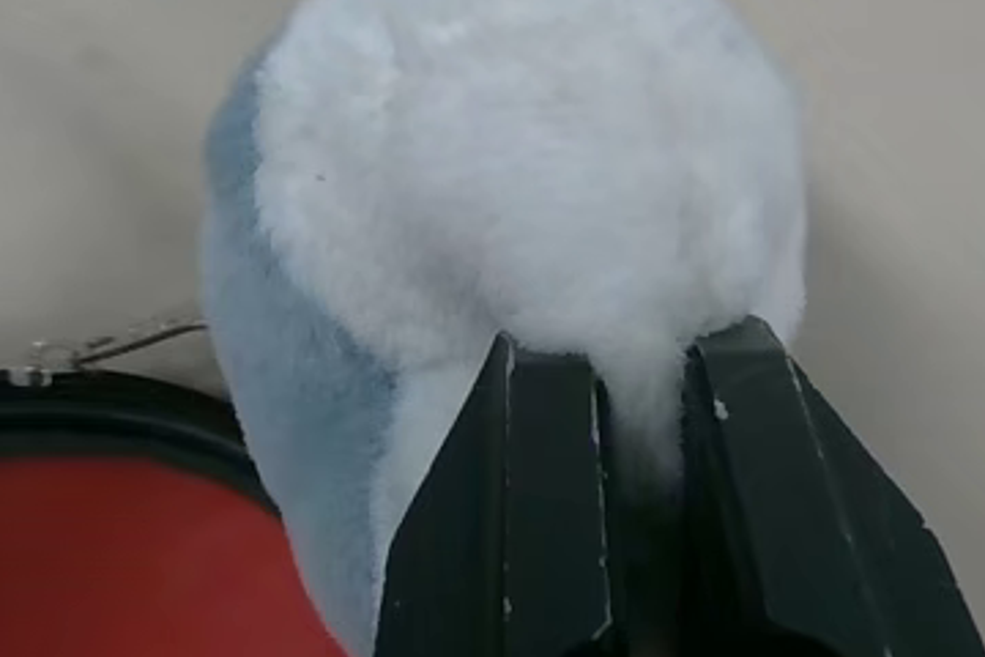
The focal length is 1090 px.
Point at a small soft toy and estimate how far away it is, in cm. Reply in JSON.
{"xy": [515, 130], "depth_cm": 8.9}
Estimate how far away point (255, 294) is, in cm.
10.3
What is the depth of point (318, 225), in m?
0.097
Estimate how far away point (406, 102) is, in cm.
9.4
